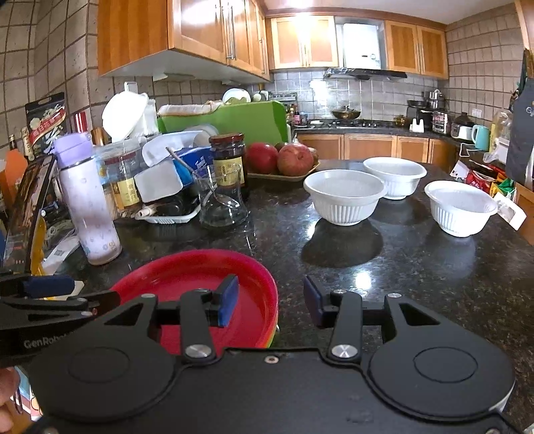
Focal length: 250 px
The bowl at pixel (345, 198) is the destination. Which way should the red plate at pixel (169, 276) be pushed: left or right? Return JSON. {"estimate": "right"}
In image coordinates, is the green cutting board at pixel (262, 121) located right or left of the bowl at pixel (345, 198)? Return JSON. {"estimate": "left"}
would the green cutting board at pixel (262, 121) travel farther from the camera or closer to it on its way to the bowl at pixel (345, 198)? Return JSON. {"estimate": "closer"}
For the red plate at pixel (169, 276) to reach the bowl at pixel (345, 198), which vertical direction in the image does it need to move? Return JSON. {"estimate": "up"}
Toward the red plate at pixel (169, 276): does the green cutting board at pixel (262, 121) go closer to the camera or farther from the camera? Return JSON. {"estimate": "closer"}
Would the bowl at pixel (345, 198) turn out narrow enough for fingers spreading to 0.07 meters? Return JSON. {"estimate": false}
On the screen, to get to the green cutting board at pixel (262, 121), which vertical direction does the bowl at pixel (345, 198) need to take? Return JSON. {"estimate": "up"}
